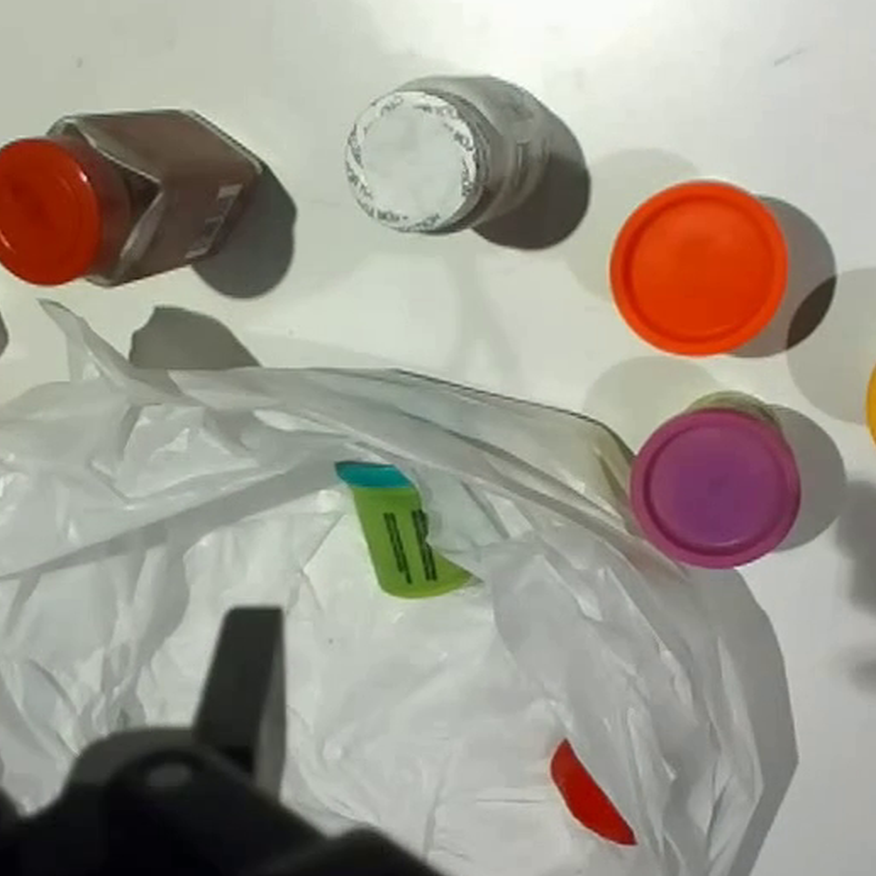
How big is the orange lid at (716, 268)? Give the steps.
True span ≈ 5.1 cm
Edges: (610, 268), (787, 268)
Span in pixels = 787 − 610 = 177 px
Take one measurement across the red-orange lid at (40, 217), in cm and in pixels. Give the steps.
True span ≈ 4.4 cm
Edges: (13, 141), (64, 281)
Span in pixels = √((64 − 13)² + (281 − 141)²) = 149 px
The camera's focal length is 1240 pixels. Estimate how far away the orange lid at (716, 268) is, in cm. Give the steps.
Depth = focal length × true span / span in pixels = 1240 × 5.1 / 177 = 35.7 cm
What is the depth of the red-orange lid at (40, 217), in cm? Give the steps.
Depth = focal length × true span / span in pixels = 1240 × 4.4 / 149 = 36.6 cm
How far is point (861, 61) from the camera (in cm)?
38.4
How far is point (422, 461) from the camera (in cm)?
39.6
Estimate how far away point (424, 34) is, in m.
0.426
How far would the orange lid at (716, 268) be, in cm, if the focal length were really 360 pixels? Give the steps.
Depth = focal length × true span / span in pixels = 360 × 5.1 / 177 = 10.4 cm
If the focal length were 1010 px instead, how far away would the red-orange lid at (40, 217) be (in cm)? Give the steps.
Depth = focal length × true span / span in pixels = 1010 × 4.4 / 149 = 29.8 cm
